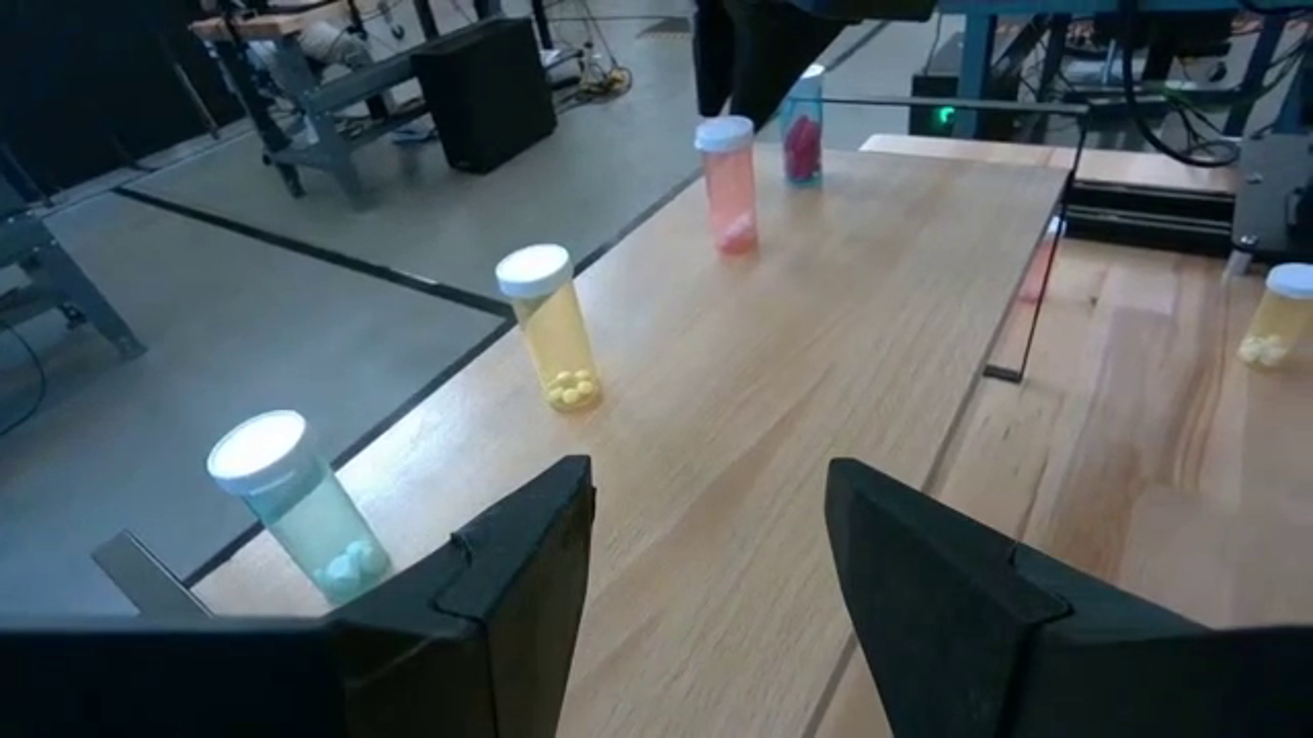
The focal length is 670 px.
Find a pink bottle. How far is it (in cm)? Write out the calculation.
Location: (727, 132)
Edge pixels: (724, 117), (728, 252)
Apparent size = √((728 − 724)² + (252 − 117)²) = 135 px
Actual size ≈ 6.4 cm
Distance from the camera = focal length × actual size ÷ apparent size = 670 × 6.4 ÷ 135 = 31.8 cm
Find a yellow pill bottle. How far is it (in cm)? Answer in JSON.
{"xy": [536, 273], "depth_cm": 22.9}
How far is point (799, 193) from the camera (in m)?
0.375
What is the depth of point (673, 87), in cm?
372.4
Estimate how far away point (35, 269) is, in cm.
227.0
